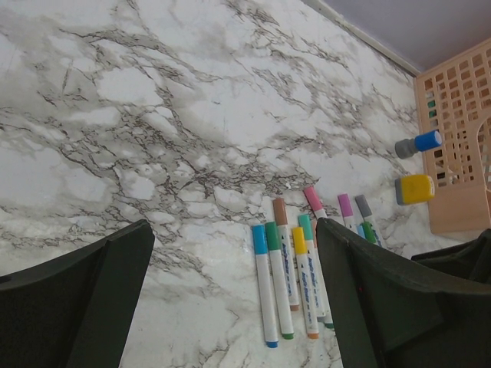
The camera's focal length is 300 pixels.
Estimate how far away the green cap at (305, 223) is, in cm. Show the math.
Real size ≈ 2.9 cm
Opposite edges: (303, 215), (309, 239)
Apparent size = sqrt((309 - 303)^2 + (239 - 215)^2) = 25 px
Depth = focal length * real size / apparent size = 300 * 2.9 / 25 = 34.8 cm
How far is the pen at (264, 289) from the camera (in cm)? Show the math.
Real size ≈ 12.2 cm
Opposite edges: (257, 225), (272, 347)
Apparent size = sqrt((272 - 257)^2 + (347 - 225)^2) = 123 px
Depth = focal length * real size / apparent size = 300 * 12.2 / 123 = 29.8 cm
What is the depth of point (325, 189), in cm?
39.7
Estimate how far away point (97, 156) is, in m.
0.255
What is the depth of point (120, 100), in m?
0.276
